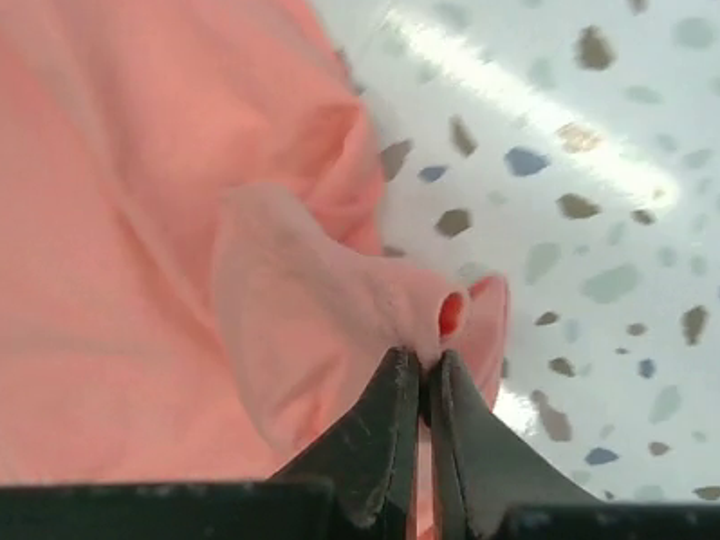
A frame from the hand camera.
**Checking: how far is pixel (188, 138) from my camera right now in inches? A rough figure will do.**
Approx. 12 inches

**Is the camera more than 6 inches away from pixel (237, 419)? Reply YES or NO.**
YES

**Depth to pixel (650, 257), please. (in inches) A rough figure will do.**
Approx. 13 inches

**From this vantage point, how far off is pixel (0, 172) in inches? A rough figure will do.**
Approx. 13 inches

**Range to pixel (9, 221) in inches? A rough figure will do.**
Approx. 13 inches

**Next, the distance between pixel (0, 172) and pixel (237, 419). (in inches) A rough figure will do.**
Approx. 6 inches

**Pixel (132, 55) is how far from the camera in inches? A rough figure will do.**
Approx. 12 inches

